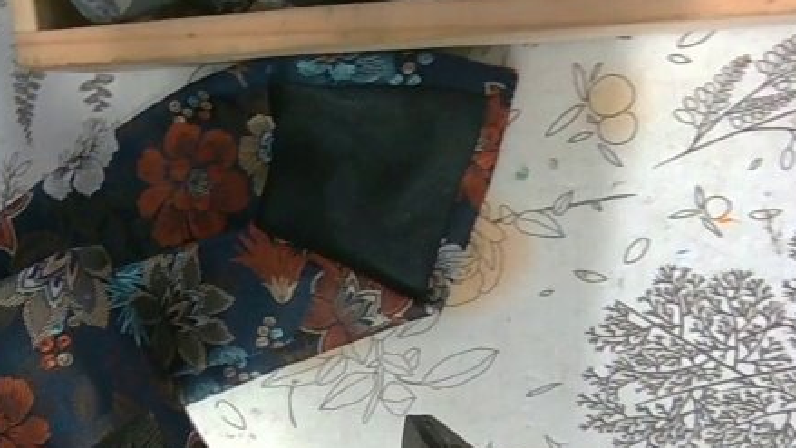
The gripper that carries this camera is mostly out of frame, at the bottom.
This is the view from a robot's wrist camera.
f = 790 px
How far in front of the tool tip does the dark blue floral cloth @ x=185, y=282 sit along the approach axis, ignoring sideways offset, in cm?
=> 6 cm
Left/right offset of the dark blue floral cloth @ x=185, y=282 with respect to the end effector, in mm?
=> Left by 25 mm
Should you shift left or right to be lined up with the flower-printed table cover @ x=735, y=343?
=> Right
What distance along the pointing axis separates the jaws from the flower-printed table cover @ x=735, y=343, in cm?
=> 4 cm
